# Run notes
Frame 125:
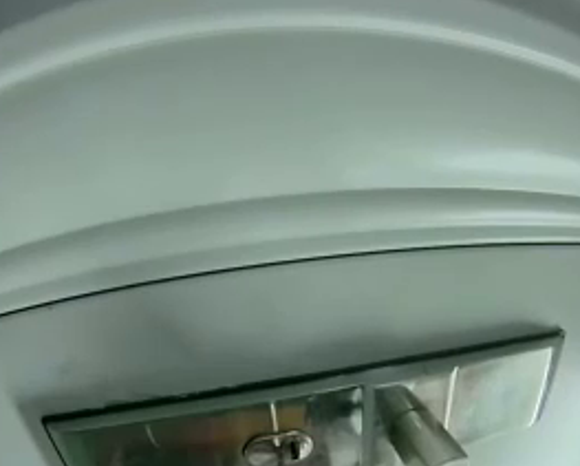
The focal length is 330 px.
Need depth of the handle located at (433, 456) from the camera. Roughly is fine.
122 mm.
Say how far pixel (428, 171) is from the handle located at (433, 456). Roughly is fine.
130 mm.
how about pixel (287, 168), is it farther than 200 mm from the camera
No.
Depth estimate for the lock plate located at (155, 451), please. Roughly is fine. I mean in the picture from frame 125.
141 mm.
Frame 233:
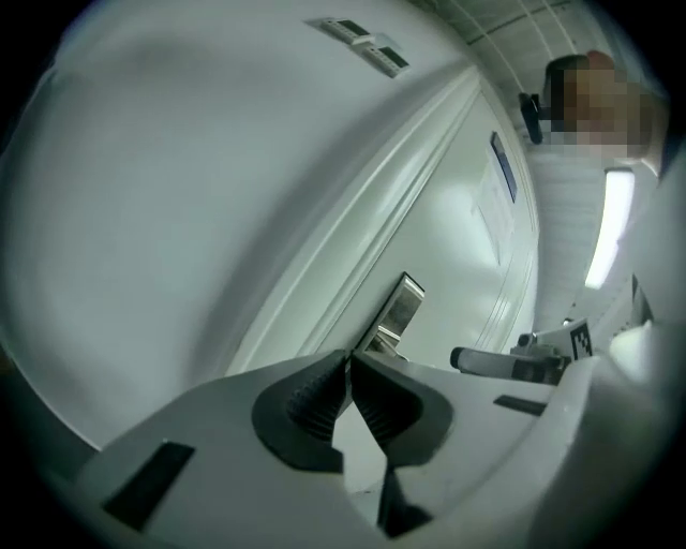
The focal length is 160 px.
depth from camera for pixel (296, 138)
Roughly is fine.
163 mm.
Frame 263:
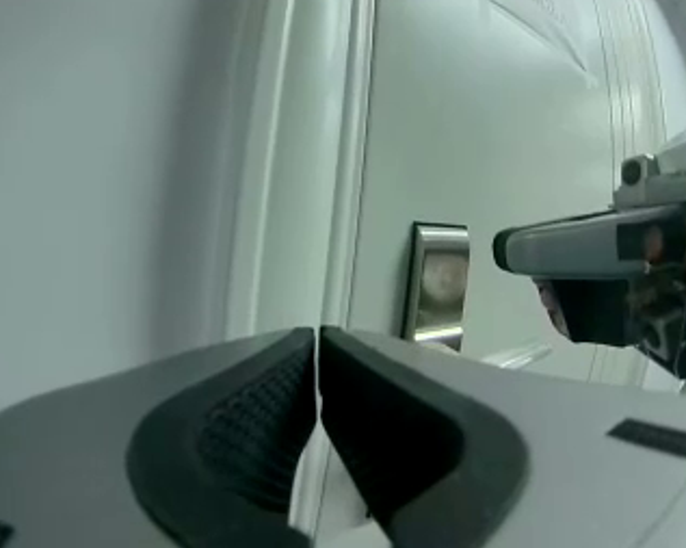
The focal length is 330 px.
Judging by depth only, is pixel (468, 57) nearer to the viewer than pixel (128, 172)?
No.
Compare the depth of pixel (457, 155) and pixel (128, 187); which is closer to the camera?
Pixel (128, 187).
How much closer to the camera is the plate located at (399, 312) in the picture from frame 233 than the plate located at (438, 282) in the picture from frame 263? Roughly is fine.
50 mm.
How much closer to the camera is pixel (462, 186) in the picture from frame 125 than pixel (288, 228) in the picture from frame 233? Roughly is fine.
23 mm.
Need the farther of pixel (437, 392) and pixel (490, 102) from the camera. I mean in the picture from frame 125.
Pixel (437, 392).
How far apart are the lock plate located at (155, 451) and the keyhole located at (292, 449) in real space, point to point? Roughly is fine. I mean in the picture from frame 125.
75 mm.
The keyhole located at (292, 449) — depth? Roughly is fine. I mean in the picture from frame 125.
149 mm.
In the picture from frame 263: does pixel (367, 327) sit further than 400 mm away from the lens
No.
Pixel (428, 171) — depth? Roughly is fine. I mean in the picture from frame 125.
148 mm.
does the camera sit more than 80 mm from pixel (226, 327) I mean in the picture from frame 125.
Yes.
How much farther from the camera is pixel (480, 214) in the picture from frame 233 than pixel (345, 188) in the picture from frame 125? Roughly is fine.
205 mm.
